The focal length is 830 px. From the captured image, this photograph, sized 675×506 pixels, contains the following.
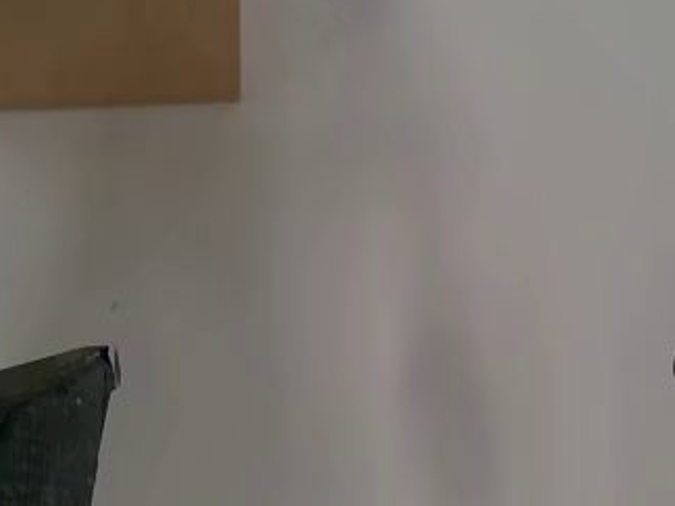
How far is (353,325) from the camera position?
0.20 m

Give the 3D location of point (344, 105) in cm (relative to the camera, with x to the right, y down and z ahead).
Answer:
(0.2, -4.4, 25.5)

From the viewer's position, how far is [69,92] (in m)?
0.23

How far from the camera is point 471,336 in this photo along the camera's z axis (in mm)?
195

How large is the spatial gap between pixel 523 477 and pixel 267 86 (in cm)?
14.6

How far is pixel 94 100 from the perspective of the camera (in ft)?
0.78

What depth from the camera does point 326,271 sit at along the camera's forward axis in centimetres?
20.7

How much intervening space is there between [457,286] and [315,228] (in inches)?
1.58

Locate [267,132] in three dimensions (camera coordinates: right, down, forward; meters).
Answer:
(-0.020, -0.035, 0.243)

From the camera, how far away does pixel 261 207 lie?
0.22 m

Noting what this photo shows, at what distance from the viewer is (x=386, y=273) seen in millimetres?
207

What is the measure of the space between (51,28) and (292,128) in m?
0.07

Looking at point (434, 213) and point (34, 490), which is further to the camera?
point (434, 213)

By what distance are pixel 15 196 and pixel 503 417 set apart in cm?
13.6

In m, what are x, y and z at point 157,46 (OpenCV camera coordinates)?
(-0.049, -0.055, 0.230)

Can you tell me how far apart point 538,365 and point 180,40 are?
0.13 m

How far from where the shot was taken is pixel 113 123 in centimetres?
24.0

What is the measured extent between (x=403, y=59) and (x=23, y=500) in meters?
0.22

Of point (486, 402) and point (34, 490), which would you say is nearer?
point (34, 490)

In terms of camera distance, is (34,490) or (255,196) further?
(255,196)

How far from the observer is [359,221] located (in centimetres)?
22.0
